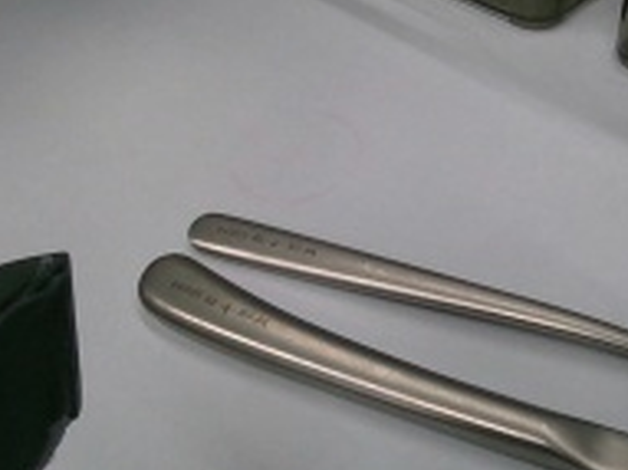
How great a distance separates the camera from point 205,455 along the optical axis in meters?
0.15

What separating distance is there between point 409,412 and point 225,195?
0.09 metres

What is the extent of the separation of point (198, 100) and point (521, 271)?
0.403 feet

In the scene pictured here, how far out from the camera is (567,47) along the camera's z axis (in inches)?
8.83

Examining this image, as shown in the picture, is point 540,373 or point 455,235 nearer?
point 540,373

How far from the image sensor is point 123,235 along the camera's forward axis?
0.20 m

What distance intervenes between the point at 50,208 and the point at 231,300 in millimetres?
73

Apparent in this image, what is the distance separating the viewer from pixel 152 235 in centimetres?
20.0

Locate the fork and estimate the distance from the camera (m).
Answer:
(422, 287), 0.170 m

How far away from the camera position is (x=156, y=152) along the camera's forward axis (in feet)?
0.73

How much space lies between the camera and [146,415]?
0.533 feet

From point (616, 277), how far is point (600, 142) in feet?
0.15

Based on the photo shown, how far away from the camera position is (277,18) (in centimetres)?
26.2

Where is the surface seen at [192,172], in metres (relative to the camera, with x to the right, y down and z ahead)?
(-0.036, -0.019, 0.214)

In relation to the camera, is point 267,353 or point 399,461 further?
point 267,353

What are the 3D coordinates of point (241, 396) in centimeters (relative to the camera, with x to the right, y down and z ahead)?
(-1.6, 3.6, 16.1)

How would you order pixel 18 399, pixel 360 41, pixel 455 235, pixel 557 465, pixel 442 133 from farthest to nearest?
pixel 360 41, pixel 442 133, pixel 455 235, pixel 557 465, pixel 18 399

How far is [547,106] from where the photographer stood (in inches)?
8.15
